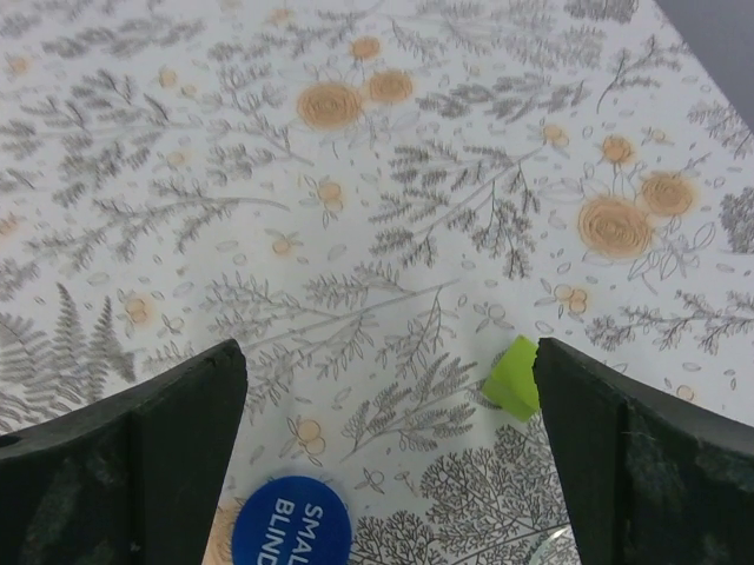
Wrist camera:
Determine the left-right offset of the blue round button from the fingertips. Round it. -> left 4 centimetres
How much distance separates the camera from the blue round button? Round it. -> 21 centimetres
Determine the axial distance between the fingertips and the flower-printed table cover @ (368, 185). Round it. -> 15 centimetres
